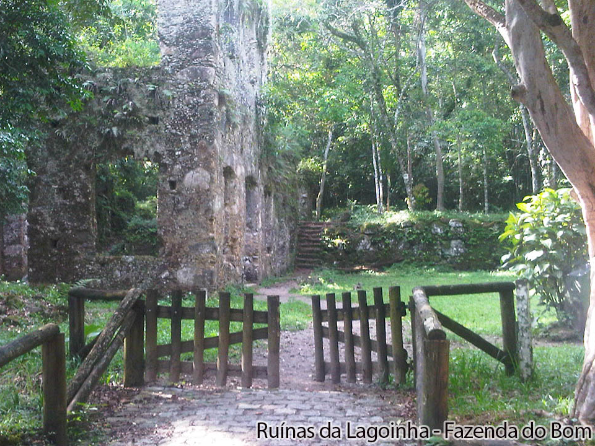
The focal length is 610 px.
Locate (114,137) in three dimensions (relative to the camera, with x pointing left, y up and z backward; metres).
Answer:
(3.57, 1.68, -11.81)

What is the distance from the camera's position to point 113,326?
4813mm

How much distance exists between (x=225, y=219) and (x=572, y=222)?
7.29m

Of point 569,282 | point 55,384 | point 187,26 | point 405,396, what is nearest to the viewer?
point 55,384

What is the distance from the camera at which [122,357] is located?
5.87m

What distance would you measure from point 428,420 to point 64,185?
10.3m

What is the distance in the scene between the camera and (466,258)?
60.8 ft

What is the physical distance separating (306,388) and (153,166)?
1337 centimetres

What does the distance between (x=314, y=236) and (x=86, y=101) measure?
32.5ft

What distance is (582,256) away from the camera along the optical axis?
6913 millimetres

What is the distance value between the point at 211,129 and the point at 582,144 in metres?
8.30

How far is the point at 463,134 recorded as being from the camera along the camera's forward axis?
65.5 feet

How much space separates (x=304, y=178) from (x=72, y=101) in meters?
15.9

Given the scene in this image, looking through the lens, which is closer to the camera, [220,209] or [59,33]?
[59,33]

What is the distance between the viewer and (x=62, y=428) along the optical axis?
355 cm

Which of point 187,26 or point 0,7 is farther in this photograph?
point 187,26

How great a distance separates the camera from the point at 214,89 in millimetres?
11629

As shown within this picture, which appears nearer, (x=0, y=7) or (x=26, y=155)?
(x=0, y=7)

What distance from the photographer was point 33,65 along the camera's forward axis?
8.34 meters

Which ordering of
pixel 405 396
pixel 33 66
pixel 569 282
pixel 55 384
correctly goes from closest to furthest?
pixel 55 384 → pixel 405 396 → pixel 569 282 → pixel 33 66

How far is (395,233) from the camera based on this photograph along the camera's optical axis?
19.2m

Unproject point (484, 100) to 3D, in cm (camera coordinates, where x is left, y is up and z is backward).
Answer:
(-680, 449, -2276)

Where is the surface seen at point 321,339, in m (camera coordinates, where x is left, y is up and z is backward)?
(-0.22, -1.08, -5.67)
